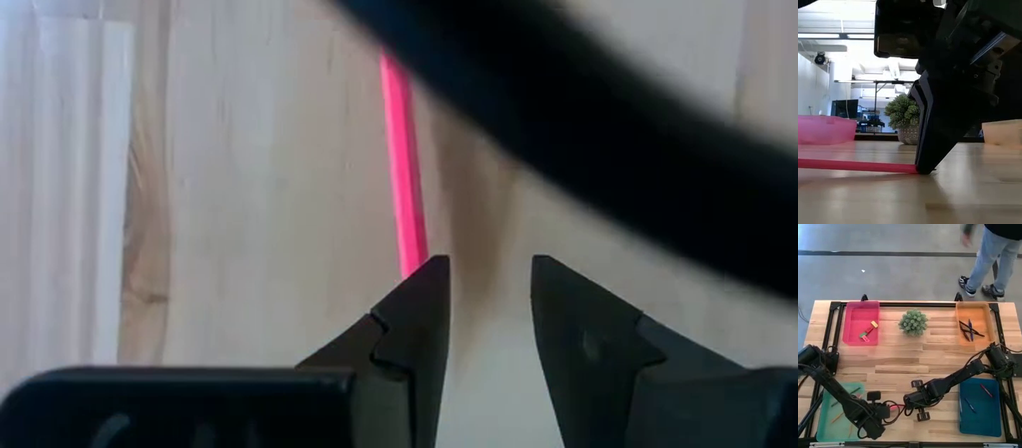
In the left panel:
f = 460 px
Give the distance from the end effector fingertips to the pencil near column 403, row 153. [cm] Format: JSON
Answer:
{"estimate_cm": 4.7}
